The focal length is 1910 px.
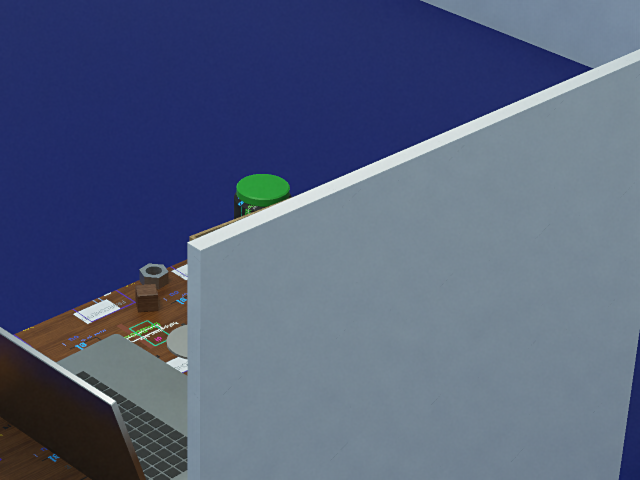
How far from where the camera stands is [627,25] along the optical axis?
5.295m

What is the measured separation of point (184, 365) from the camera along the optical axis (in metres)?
2.686

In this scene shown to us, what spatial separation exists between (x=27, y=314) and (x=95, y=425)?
1.948 metres

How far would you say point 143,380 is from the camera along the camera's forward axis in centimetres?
263.0

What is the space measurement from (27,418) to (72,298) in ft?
5.944

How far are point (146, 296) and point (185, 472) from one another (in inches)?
15.95

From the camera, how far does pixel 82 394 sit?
7.470 ft

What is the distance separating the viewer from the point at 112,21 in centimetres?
560.2

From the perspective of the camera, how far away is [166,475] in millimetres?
2448

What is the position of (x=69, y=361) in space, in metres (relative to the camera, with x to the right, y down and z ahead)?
(-0.349, 0.169, 2.664)

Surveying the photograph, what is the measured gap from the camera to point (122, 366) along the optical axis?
8.720 feet

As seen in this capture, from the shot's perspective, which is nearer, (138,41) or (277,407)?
(277,407)

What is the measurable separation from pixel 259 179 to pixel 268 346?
91.6 centimetres

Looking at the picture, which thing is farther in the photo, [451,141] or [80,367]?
[80,367]

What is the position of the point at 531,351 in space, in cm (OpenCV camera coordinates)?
(26.6, 14.0, 240.6)

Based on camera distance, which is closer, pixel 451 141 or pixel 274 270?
pixel 274 270

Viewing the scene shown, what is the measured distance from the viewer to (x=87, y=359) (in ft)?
8.759
